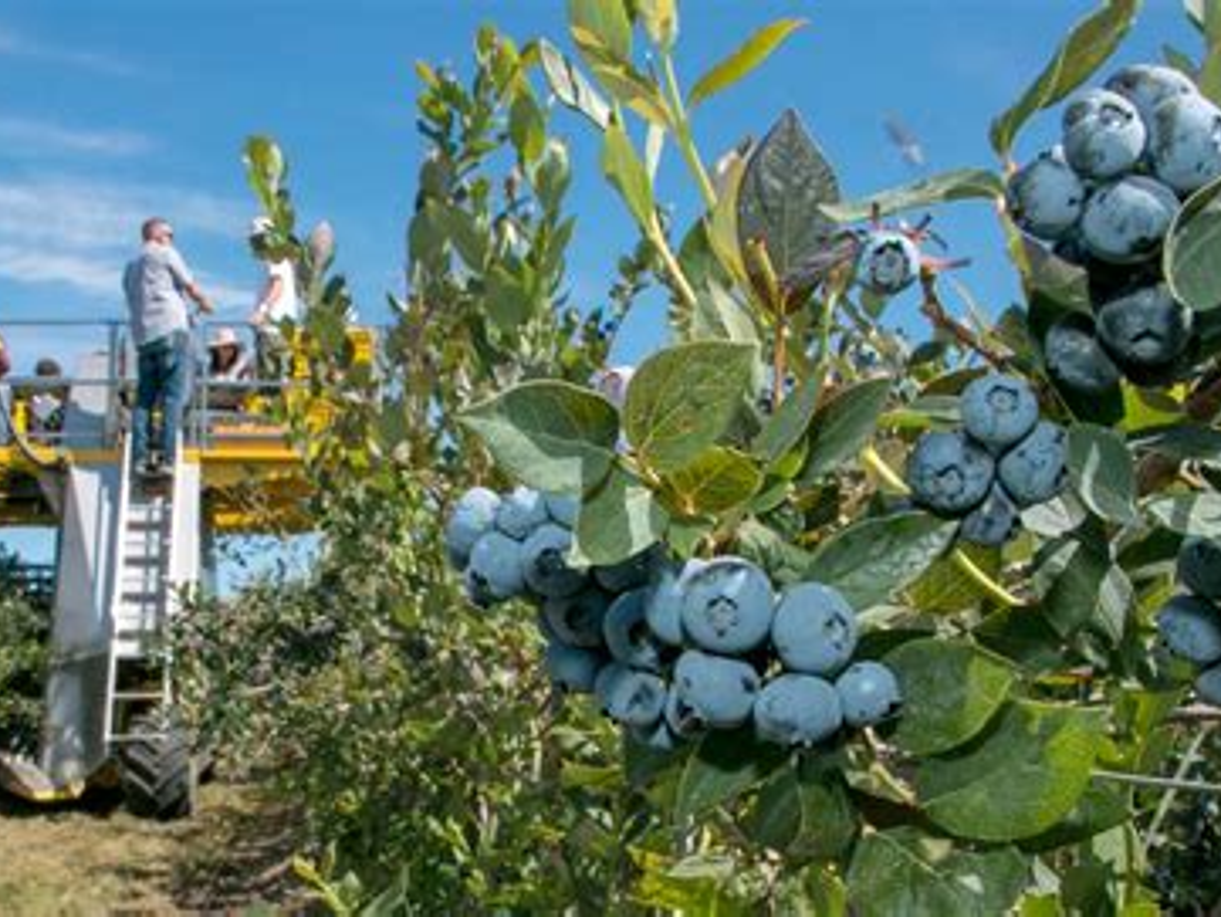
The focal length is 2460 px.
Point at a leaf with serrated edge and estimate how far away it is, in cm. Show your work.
Location: (549, 434)
Endpoints: (461, 417), (610, 448)
Size in the image = sqrt((610 - 461)^2 + (448 - 417)^2) = 152 px
Actual size ≈ 2.6 cm
Depth = focal length * actual size / size in the image = 2460 * 2.6 / 152 = 42.1 cm
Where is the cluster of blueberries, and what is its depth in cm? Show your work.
Location: (674, 631)
Endpoints: (448, 543), (887, 715)
Size in the image = sqrt((887 - 448)^2 + (715 - 543)^2) = 471 px
Actual size ≈ 8.5 cm
Depth = focal length * actual size / size in the image = 2460 * 8.5 / 471 = 44.4 cm
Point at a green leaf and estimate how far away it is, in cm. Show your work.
Location: (1012, 773)
Endpoints: (931, 817), (1104, 725)
Size in the image = sqrt((1104 - 931)^2 + (817 - 725)^2) = 196 px
Actual size ≈ 3.6 cm
Depth = focal length * actual size / size in the image = 2460 * 3.6 / 196 = 45.2 cm
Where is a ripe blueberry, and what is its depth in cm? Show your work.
Location: (725, 607)
Endpoints: (725, 560), (728, 654)
Size in the image = sqrt((728 - 725)^2 + (654 - 560)^2) = 94 px
Actual size ≈ 1.7 cm
Depth = focal length * actual size / size in the image = 2460 * 1.7 / 94 = 44.5 cm
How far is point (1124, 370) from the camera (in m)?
0.462
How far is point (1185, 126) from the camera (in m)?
0.449
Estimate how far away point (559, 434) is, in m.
0.427
